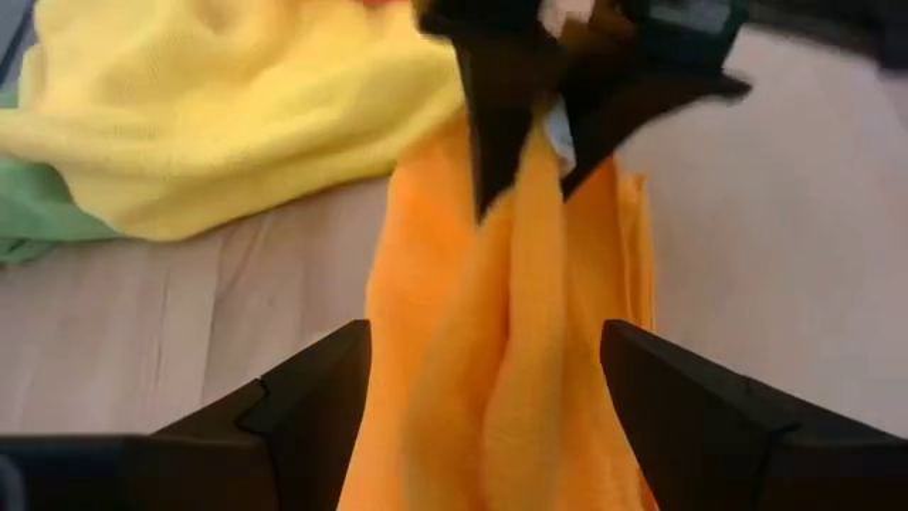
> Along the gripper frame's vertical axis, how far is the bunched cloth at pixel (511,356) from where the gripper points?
down by 5 millimetres
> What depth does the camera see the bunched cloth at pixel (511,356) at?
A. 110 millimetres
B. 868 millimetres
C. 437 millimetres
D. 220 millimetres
A. 110 millimetres
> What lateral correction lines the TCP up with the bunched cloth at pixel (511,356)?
right by 4 millimetres
